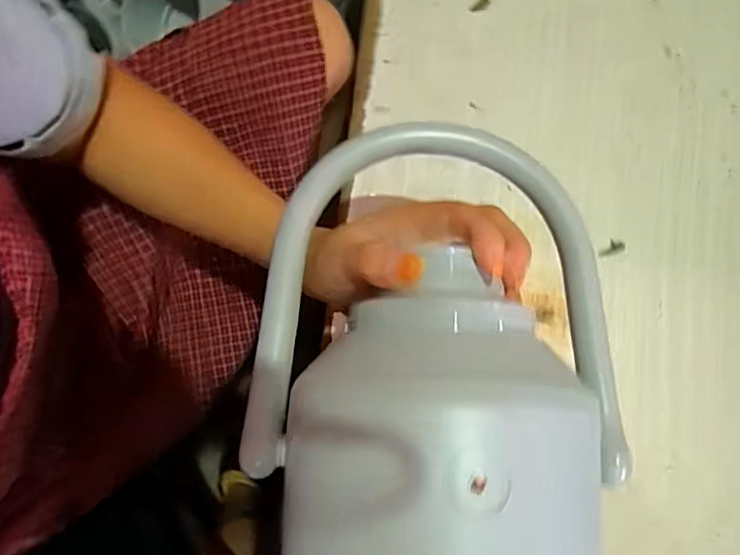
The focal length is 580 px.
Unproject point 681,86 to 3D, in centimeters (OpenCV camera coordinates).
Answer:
(28.6, -17.6, 52.9)

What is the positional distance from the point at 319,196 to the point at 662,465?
0.364 metres

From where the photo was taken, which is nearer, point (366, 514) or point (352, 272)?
point (366, 514)

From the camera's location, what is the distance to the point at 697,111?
0.529 metres

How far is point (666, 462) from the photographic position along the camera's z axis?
0.473 m

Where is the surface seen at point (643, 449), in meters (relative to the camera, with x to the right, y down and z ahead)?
(0.224, 0.141, 0.471)

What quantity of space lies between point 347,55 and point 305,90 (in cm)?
7.0

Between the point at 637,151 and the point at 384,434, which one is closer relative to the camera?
the point at 384,434

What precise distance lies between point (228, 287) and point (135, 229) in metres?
0.110

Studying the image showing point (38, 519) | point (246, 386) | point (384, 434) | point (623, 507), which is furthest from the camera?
point (246, 386)

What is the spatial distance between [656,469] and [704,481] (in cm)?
4.7

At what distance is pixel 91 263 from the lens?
0.509m

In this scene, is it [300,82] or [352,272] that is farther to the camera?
[300,82]

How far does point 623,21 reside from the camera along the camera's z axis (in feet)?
1.760

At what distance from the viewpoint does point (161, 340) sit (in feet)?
1.875

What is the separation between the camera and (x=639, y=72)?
1.742ft

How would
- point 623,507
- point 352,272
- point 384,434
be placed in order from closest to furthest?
point 384,434
point 352,272
point 623,507

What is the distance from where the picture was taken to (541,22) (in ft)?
1.777

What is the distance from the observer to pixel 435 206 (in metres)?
0.310

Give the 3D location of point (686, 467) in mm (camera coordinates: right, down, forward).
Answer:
(262, 158, 476)

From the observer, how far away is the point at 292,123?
499 millimetres

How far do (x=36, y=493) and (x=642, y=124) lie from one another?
0.628m

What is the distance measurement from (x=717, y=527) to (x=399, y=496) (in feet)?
1.223
